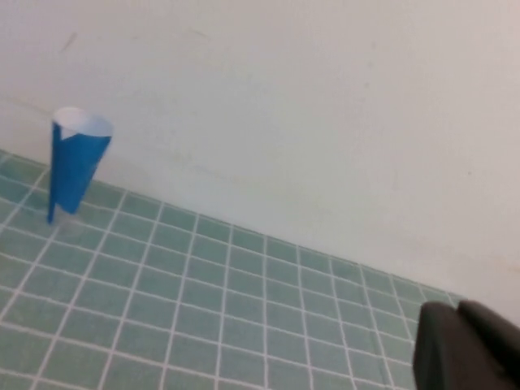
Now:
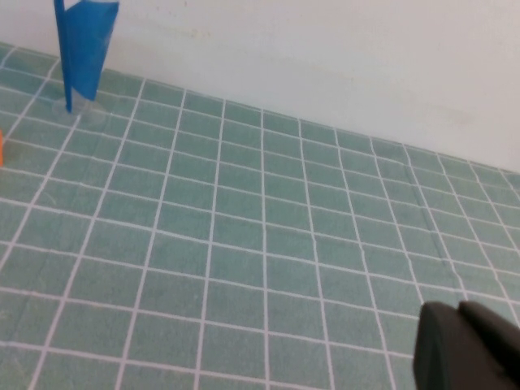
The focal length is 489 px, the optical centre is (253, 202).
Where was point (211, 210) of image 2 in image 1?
[170, 330]
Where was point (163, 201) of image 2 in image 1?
[125, 318]
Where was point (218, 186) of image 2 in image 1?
[181, 303]
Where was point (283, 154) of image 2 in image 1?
[246, 271]
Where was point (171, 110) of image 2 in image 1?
[147, 223]
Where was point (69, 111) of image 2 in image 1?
[49, 223]
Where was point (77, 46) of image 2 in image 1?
[64, 169]
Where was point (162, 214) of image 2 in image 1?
[122, 334]
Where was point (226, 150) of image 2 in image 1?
[193, 265]
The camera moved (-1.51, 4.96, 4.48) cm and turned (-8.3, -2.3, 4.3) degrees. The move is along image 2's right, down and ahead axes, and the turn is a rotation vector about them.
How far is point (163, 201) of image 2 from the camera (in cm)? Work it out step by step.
Match in image 1: (125, 318)
Lens distortion: small
Without the rotation = (125, 318) rotated by (8.3, 2.3, -4.3) degrees = (155, 253)
Parallax in y = 253 - 201 = 52 px
Pixels from centre = 253 - 202 = 51 px
Depth = (focal length × move down - pixels from centre × move ahead) / parallax = (489 × 4.96 - 51 × 4.48) / 52 = (2425.44 - 228.48) / 52 = 2196.96 / 52 = 42.2 cm
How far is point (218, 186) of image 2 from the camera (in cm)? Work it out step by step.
Match in image 1: (181, 303)
Lens distortion: small
Without the rotation = (181, 303) rotated by (8.3, 2.3, -4.3) degrees = (207, 235)
Parallax in y = 235 - 186 = 49 px
Pixels from centre = 235 - 202 = 33 px
Depth = (focal length × move down - pixels from centre × move ahead) / parallax = (489 × 4.96 - 33 × 4.48) / 49 = (2425.44 - 147.84) / 49 = 2277.6 / 49 = 46.5 cm
